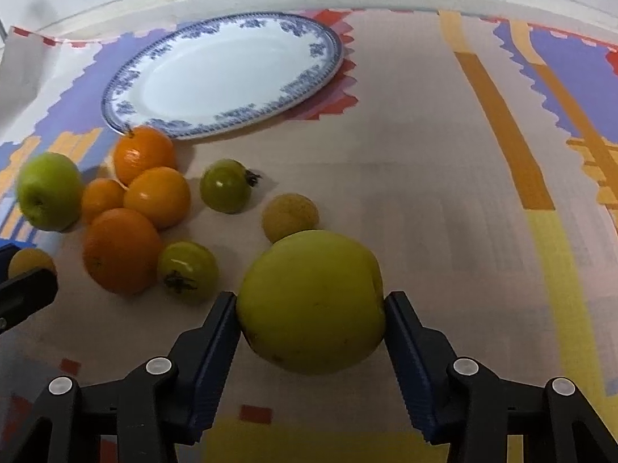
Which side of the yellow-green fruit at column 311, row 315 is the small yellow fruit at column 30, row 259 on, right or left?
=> left
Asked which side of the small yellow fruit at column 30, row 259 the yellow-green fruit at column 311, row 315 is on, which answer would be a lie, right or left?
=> left
